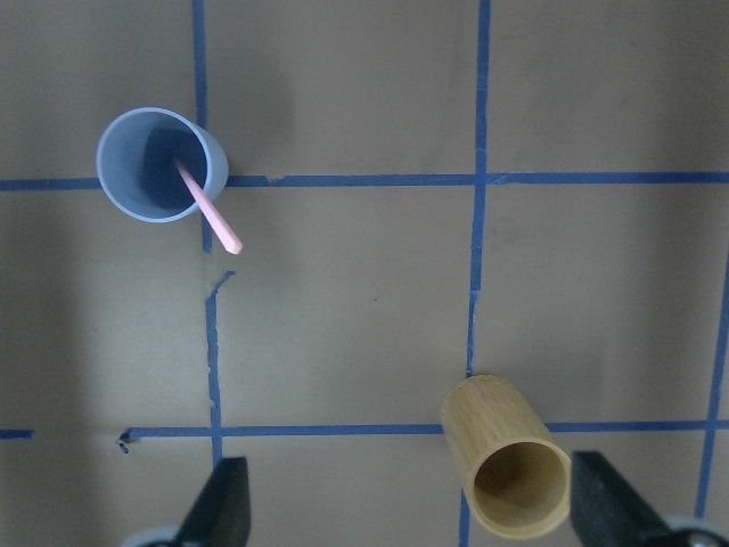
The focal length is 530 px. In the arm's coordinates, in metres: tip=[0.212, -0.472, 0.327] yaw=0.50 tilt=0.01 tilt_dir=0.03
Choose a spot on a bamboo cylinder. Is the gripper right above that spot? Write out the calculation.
Bamboo cylinder: pixel (513, 467)
Spot straight below the gripper: (377, 294)
Error right in the image ≈ 0.114 m
Error up in the image ≈ -0.148 m
Image right, in the arm's axes = (cos(yaw), sin(yaw)) = (cos(0.50), sin(0.50)) = (0.878, 0.479)
Image up, in the arm's axes = (-sin(yaw), cos(yaw)) = (-0.479, 0.878)
Move = error right × image right + error up × image up = 0.114 × (0.878, 0.479) + (-0.148) × (-0.479, 0.878) = (0.171, -0.075) m
Goal = tip + move = (0.212, -0.472) + (0.171, -0.075) = (0.383, -0.547) m
Length of the move = √(0.171² + (-0.075)²) = 0.187 m
Lined up (within 0.02 m)? 0.187 ≥ 0.02, so no
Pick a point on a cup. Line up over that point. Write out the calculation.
Cup: pixel (140, 145)
Spot straight below the gripper: (377, 294)
Error right in the image ≈ -0.182 m
Error up in the image ≈ 0.131 m
Image right, in the arm's axes = (cos(yaw), sin(yaw)) = (cos(0.50), sin(0.50)) = (0.878, 0.479)
Image up, in the arm's axes = (-sin(yaw), cos(yaw)) = (-0.479, 0.878)
Move = error right × image right + error up × image up = -0.182 × (0.878, 0.479) + 0.131 × (-0.479, 0.878) = (-0.223, 0.028) m
Goal = tip + move = (0.212, -0.472) + (-0.223, 0.028) = (-0.011, -0.444) m
Length of the move = √((-0.223)² + 0.028²) = 0.225 m
Lined up before moving (within 0.02 m)? 0.225 ≥ 0.02, so no
